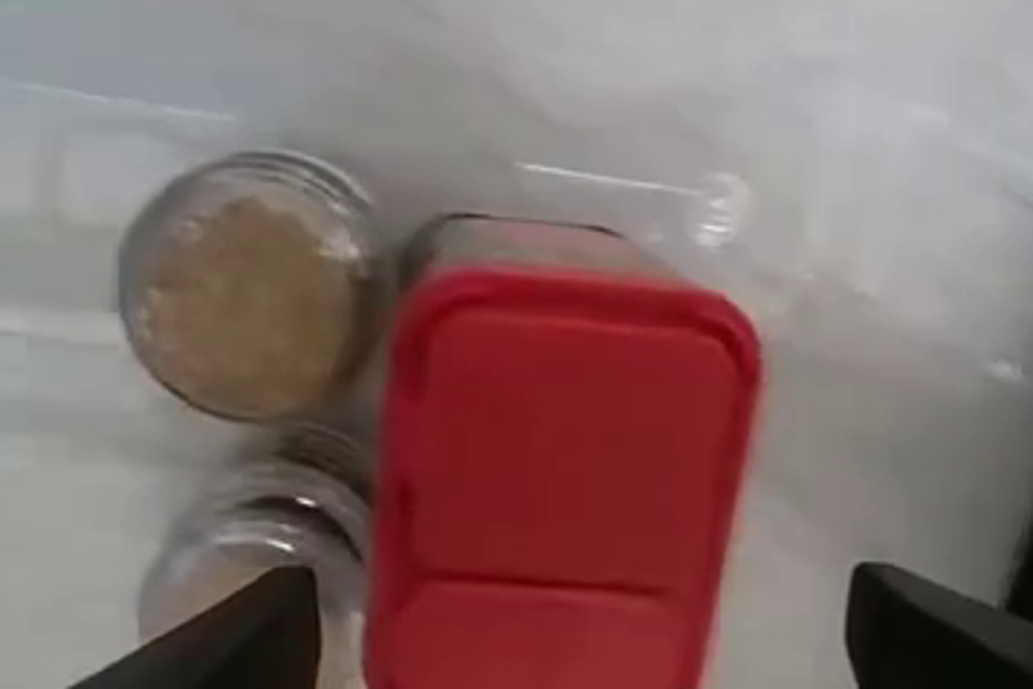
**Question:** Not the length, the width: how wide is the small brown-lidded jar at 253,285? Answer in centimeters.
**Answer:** 3.9

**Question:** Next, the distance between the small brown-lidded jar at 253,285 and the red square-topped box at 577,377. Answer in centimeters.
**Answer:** 5.6

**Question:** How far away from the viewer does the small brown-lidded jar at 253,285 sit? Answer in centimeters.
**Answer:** 14.2

